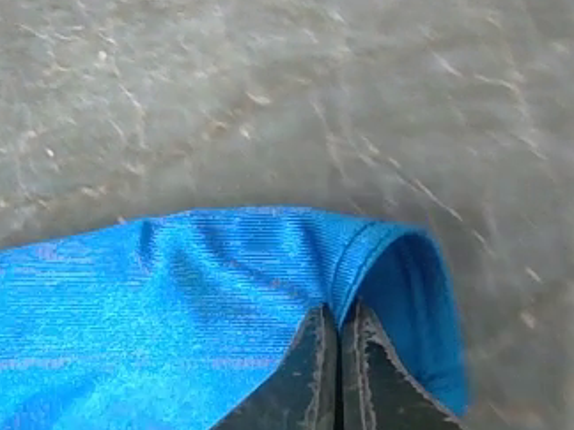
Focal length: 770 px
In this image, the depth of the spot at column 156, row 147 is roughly 20.1 cm.
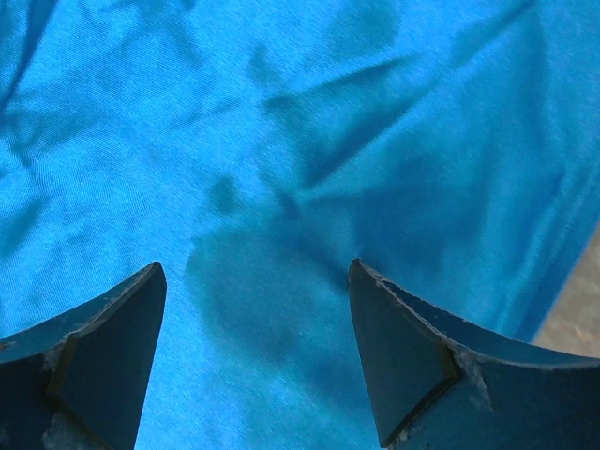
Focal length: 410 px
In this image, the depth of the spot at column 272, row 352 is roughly 16.5 cm.
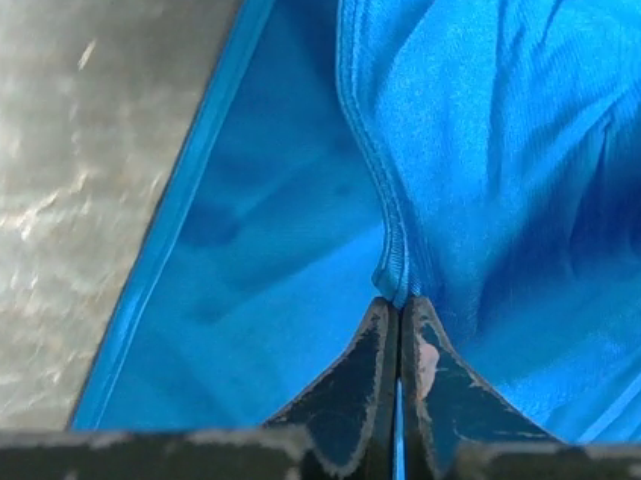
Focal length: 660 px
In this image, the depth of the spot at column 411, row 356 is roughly 10.5 cm.
